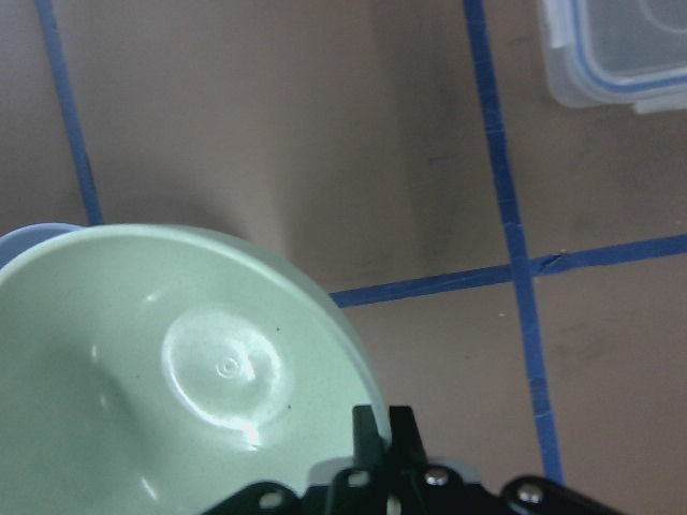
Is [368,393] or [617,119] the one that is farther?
[617,119]

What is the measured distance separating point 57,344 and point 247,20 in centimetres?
20.1

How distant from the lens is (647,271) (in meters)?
0.27

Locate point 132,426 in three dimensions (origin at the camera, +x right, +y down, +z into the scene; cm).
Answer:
(-8.3, 6.6, 19.5)

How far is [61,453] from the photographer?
17.6 centimetres

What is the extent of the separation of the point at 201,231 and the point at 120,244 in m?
0.03

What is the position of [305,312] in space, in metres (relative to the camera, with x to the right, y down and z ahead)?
(-0.014, 0.019, 0.174)

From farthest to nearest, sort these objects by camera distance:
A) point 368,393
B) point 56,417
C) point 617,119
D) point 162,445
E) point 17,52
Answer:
1. point 17,52
2. point 617,119
3. point 162,445
4. point 56,417
5. point 368,393

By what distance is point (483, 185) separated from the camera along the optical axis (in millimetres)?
272

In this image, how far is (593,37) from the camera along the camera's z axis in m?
0.18

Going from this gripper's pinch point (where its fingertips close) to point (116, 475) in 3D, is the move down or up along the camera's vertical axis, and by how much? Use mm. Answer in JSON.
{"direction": "down", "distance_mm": 25}

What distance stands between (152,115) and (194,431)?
0.19 meters

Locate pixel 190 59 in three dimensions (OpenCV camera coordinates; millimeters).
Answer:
(-89, -114, 287)

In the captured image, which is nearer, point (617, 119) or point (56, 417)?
point (56, 417)

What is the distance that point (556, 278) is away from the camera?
0.895 feet

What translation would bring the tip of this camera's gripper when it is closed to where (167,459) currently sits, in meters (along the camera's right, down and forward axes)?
(-0.082, 0.022, 0.037)

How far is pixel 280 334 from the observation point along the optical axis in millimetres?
190

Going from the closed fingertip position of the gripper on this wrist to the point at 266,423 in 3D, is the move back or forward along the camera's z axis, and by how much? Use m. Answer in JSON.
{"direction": "forward", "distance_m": 0.041}

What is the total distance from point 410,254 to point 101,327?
164 mm

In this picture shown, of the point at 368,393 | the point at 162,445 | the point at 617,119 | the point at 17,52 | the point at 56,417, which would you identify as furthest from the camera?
the point at 17,52

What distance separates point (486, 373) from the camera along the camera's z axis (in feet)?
0.94

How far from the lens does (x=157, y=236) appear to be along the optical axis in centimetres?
15.0

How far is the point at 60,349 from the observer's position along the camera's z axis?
173 millimetres

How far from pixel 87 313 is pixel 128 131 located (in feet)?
0.53

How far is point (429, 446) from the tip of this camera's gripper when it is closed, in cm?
15.2

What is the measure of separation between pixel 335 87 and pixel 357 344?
0.595ft
